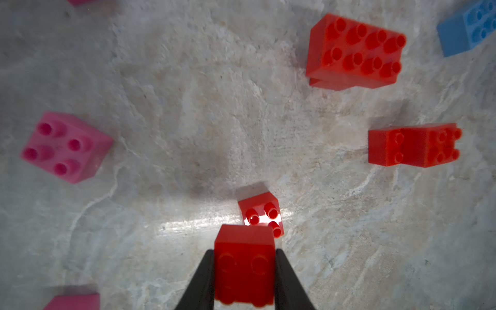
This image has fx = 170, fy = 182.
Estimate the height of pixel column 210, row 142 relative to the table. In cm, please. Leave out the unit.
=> 0.0
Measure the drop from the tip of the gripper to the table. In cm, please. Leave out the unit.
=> 6.2
